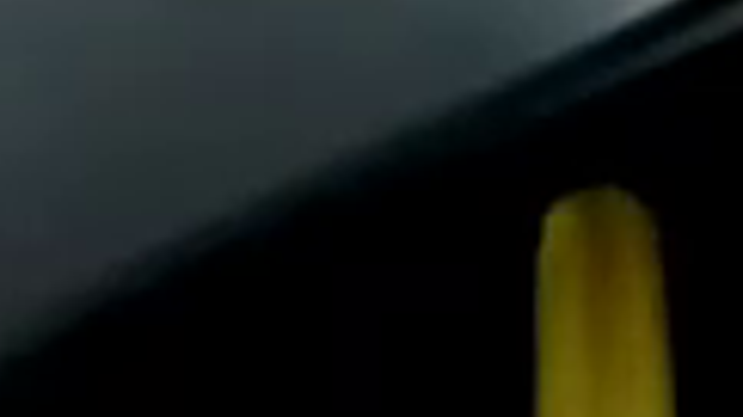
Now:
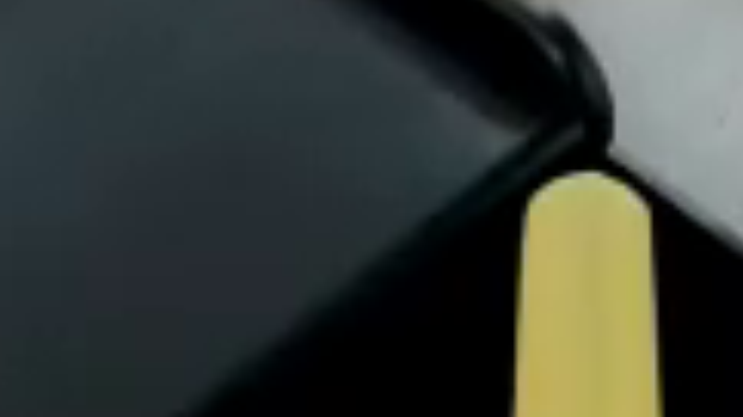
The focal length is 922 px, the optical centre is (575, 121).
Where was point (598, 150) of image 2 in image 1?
out of view
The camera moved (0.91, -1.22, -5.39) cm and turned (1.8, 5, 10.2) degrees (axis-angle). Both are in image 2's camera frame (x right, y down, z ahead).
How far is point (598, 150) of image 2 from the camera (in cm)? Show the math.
Match in image 1: out of view, so can't triangulate
Depth ~ 15.8 cm
